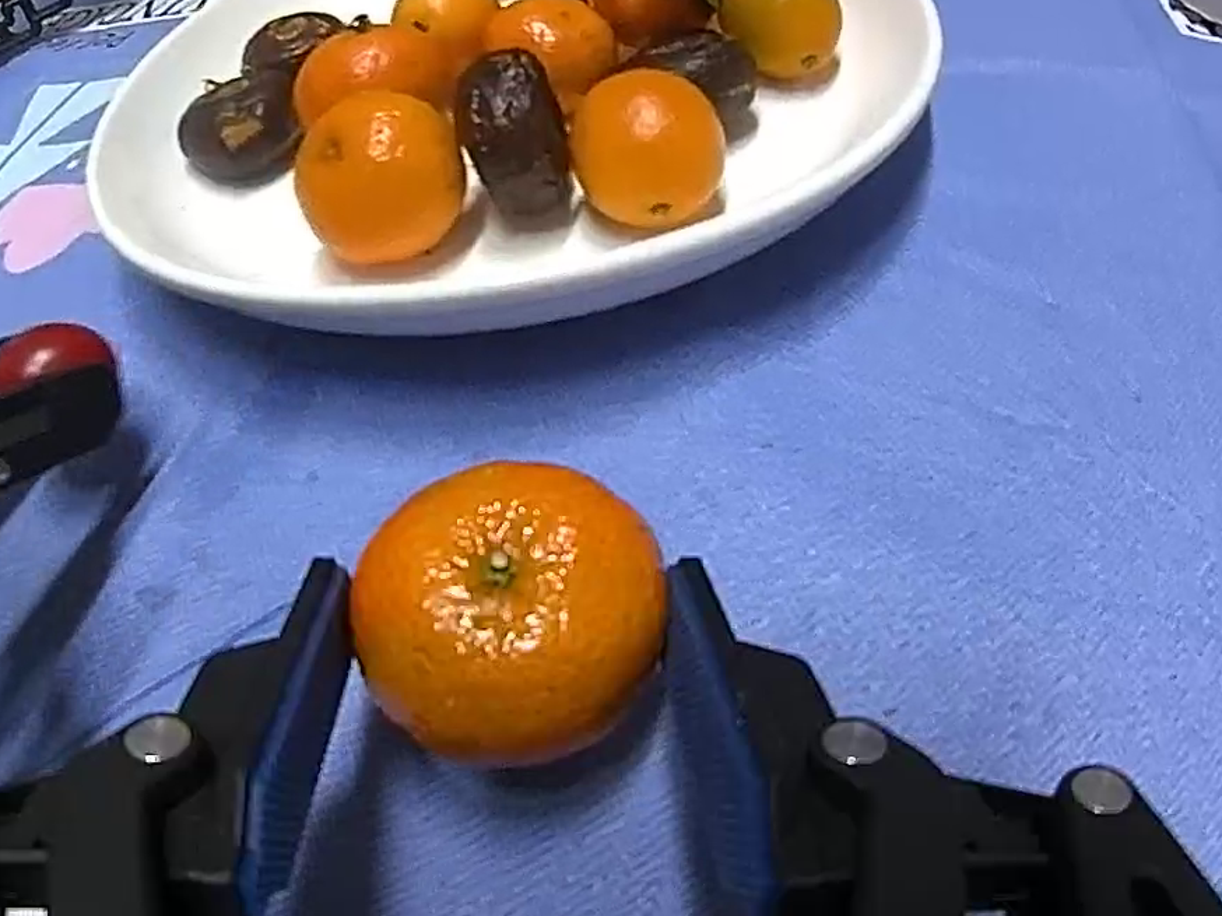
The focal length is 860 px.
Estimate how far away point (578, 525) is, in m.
0.111
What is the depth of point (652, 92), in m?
0.182
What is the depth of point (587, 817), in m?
0.122
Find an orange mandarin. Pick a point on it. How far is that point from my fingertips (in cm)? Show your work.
Where the fingertips would meet: at (509, 594), depth ≈ 12.9 cm
Orange mandarin: at (509, 611), depth ≈ 10.3 cm
Ahead = object depth - fingertip depth = 10.3 - 12.9 = -2.6 cm
Right of the fingertips ≈ 0.0 cm
Down from the fingertips ≈ -0.5 cm
Straight-line distance = √(ahead² + right² + down²) = √((-2.6)² + 0.0² + (-0.5)²) = 2.6 cm
